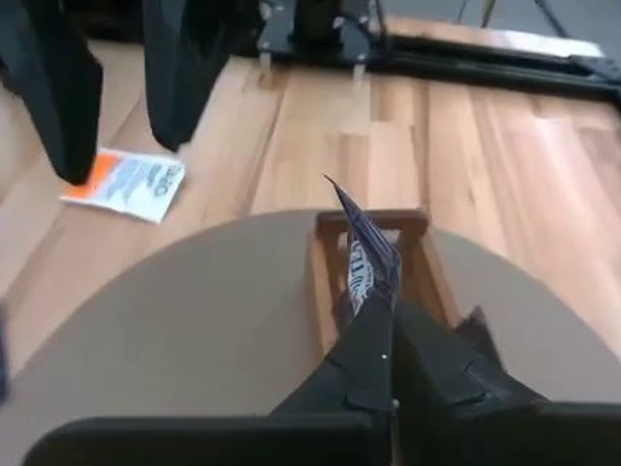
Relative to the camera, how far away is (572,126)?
0.490 metres

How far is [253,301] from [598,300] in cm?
25.0

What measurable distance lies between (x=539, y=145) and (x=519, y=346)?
0.254 metres

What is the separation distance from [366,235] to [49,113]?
0.104m

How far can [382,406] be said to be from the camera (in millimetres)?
60

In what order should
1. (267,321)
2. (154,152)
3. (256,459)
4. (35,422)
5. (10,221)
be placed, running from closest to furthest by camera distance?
1. (256,459)
2. (35,422)
3. (267,321)
4. (10,221)
5. (154,152)

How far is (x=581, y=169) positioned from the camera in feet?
1.433

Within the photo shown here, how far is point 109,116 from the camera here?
0.449m

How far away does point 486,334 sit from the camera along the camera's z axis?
206mm

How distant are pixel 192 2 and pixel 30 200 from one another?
0.918 feet

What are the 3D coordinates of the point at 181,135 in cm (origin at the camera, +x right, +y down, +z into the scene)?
(-4.0, -3.0, 14.8)

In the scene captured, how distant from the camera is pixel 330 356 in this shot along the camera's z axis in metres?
0.075

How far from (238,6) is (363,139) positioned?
28.4 cm

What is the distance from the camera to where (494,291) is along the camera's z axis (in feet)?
1.063

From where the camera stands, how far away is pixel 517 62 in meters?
0.560

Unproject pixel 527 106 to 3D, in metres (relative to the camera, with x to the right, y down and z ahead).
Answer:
(0.247, -0.144, 0.513)

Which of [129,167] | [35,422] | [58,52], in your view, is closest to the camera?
[58,52]

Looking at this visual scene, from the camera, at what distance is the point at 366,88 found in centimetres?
51.7

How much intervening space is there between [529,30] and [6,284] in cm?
321.7

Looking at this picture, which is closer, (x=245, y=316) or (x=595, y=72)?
(x=245, y=316)

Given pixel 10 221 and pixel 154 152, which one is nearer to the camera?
pixel 10 221

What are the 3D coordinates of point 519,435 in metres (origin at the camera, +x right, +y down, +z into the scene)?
(0.020, 0.019, 0.042)

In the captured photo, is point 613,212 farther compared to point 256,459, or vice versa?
point 613,212
